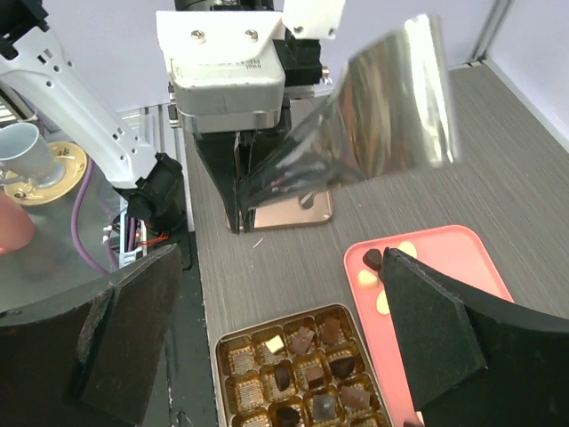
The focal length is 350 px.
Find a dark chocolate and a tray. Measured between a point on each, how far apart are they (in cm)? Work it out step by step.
Dark chocolate: pixel (342, 366), depth ≈ 44.6 cm
Tray: pixel (252, 395), depth ≈ 44.5 cm
Difference in the image plane ≈ 12.2 cm
Depth difference = 44.6 − 44.5 = 0.1 cm
Distance = √(difference in the image plane² + depth difference²) = √(12.2² + 0.1²) = 12.2 cm
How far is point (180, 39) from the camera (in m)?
0.127
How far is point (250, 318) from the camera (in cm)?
51.0
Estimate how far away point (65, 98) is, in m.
0.371
